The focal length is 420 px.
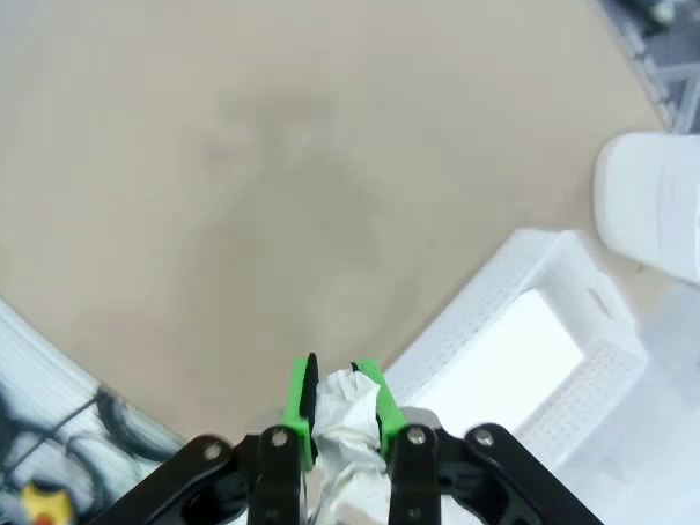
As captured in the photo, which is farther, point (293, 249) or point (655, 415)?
point (655, 415)

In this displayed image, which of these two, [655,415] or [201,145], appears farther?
[655,415]

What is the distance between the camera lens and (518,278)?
309 millimetres

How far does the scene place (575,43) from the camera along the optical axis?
1.070 feet

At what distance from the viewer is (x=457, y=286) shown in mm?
371

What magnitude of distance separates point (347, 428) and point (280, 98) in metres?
0.26

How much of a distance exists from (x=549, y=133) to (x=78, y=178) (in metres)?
0.41

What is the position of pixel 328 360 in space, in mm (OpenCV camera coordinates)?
(-19, 87, 367)

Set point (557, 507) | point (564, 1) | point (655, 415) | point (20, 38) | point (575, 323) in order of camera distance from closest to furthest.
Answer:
point (557, 507) < point (20, 38) < point (564, 1) < point (575, 323) < point (655, 415)

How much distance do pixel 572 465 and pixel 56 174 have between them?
1666 millimetres

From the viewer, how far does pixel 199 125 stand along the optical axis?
0.966 feet

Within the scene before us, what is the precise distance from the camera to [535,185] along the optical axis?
0.36 meters

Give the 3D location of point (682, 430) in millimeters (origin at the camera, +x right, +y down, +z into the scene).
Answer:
(1126, 563, 1018)

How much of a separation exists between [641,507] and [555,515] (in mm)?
1453

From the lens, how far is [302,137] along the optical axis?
1.023 feet

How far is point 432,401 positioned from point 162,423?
0.27m

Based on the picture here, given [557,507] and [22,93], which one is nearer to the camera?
[557,507]

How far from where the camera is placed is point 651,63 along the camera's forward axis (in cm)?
123.6

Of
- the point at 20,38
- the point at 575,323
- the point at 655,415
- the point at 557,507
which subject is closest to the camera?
the point at 557,507

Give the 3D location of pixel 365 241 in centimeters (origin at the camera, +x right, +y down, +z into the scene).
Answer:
(1.2, -1.7, 34.3)

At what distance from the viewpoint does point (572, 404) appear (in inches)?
15.70

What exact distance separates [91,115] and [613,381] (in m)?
0.55

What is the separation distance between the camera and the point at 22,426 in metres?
0.46
